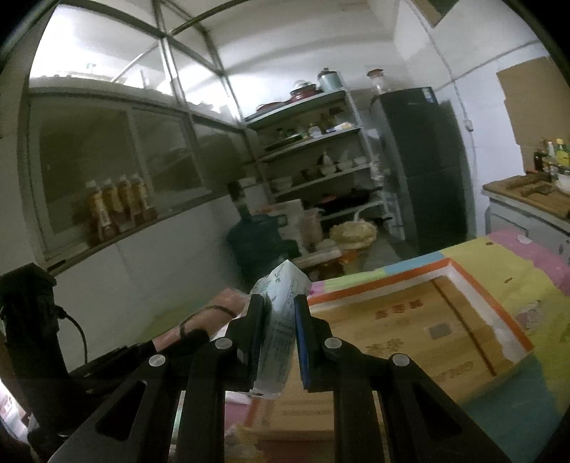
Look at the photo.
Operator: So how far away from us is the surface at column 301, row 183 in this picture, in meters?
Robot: About 2.002 meters
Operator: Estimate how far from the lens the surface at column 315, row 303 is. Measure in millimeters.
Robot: About 346 millimeters
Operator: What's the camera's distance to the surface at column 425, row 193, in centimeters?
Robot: About 151.2 centimeters
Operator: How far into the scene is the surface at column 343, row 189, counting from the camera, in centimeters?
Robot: About 205.4 centimeters
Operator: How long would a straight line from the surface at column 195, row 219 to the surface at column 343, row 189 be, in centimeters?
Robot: About 157.3 centimeters
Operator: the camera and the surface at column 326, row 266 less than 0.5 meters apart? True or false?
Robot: False
